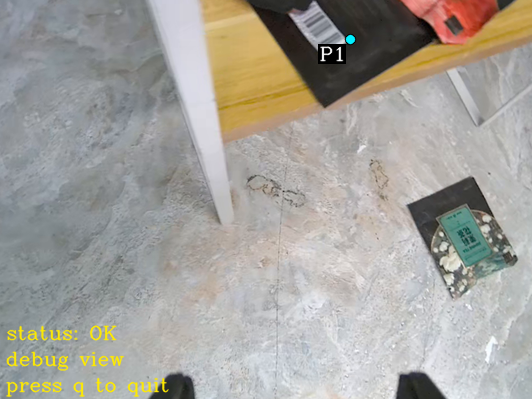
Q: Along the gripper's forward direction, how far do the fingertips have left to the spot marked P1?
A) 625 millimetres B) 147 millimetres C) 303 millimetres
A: B)
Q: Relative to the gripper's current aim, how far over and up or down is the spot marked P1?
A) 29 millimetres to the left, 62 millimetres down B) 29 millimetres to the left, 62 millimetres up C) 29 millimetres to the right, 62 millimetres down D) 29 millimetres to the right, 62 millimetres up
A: D)
